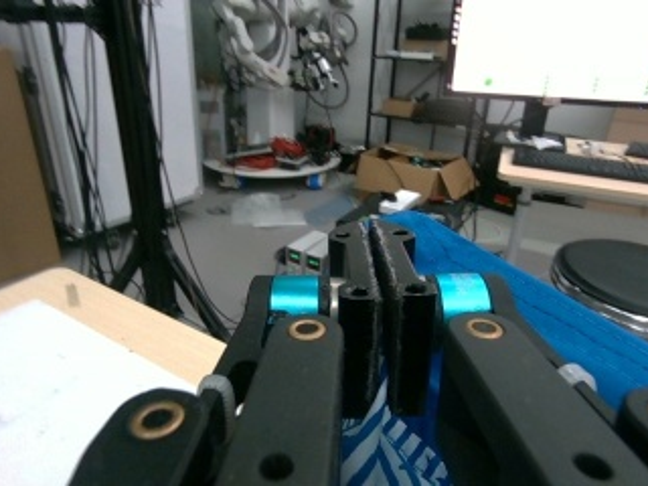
**What is the Euclidean distance between the spot at (223, 264) and the spot at (248, 98) in m?**
About 1.42 m apart.

**What is the Euclidean distance between the spot at (203, 144) and the spot at (401, 187) in m?**
About 1.34 m apart.

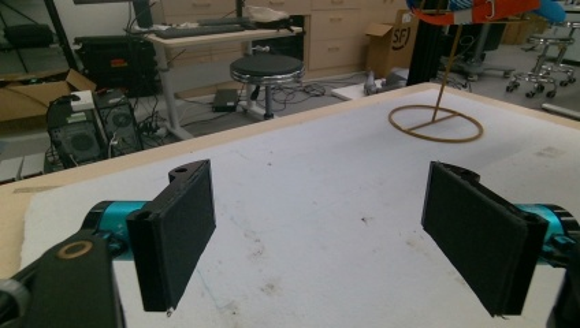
**What is the Euclidean distance between the spot at (48, 73) and the spot at (316, 140) in m?**
About 2.55 m apart.

**What is the Euclidean distance between the spot at (51, 70) and the spot at (359, 94) in m?**
About 2.43 m apart.

